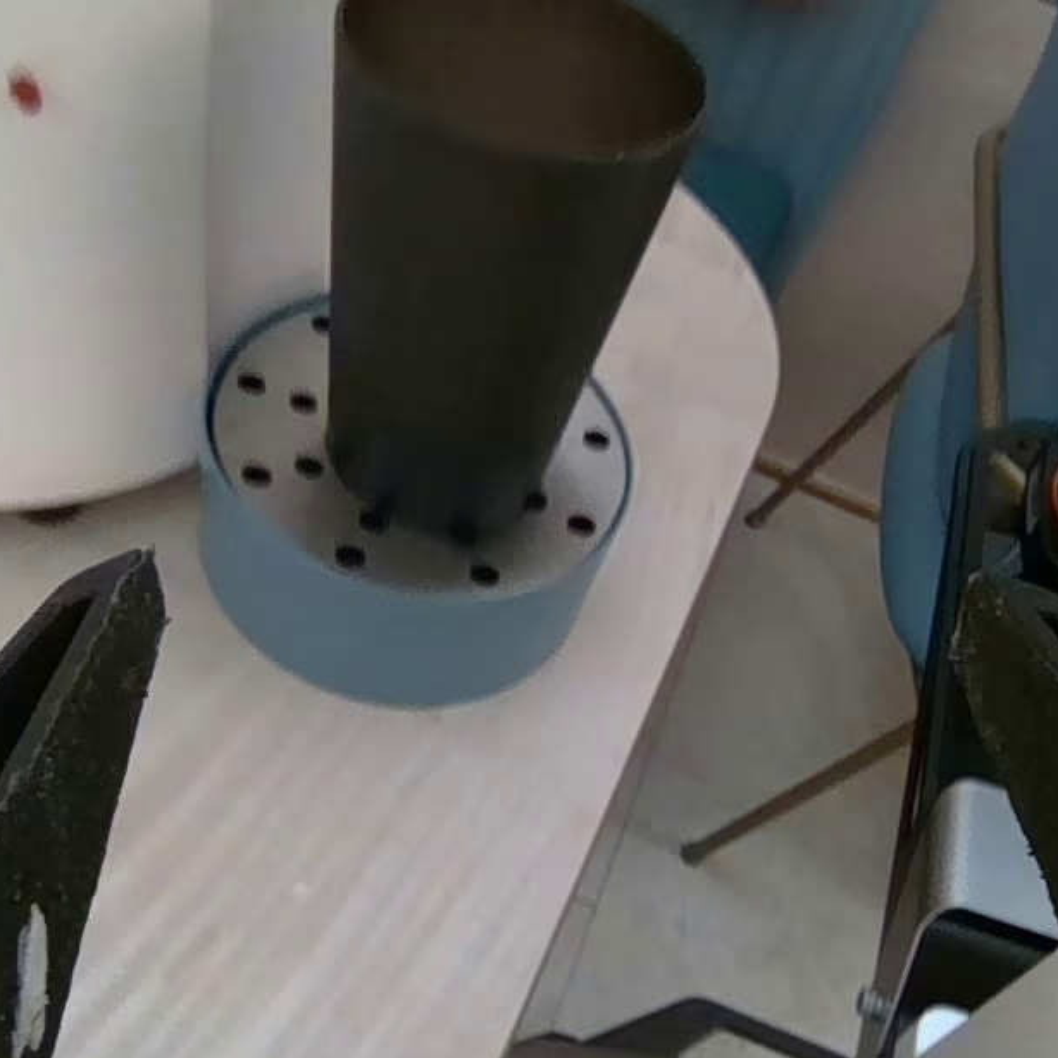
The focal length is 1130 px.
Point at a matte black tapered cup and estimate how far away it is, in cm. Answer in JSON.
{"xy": [516, 100], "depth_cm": 26.1}
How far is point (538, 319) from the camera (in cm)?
23.5
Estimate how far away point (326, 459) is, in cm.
30.1
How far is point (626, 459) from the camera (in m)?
0.322
